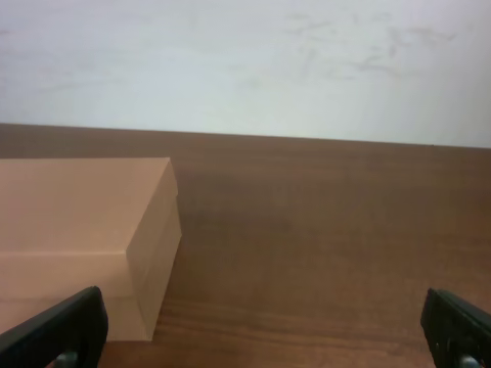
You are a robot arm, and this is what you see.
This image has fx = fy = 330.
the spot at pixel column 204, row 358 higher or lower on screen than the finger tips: Lower
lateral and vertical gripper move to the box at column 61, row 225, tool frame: Left 0.146 metres, then down 0.053 metres
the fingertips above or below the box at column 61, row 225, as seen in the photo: Below
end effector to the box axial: 0.127 metres
